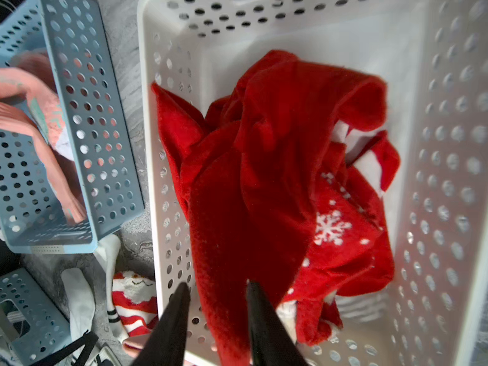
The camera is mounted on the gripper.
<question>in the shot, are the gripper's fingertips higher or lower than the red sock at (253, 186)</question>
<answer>Lower</answer>
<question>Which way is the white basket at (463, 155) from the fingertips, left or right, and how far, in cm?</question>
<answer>Right 13.2 cm</answer>
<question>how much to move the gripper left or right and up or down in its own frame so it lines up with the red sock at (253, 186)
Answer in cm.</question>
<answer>Right 1.9 cm / up 2.5 cm</answer>
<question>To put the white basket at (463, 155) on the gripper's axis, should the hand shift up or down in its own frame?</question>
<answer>Up</answer>
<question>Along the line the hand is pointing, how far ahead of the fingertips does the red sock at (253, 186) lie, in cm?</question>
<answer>Approximately 5.0 cm</answer>
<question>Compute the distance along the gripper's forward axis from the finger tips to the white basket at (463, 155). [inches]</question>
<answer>Approximately 1.8 in</answer>
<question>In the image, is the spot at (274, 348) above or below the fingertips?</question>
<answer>Below</answer>
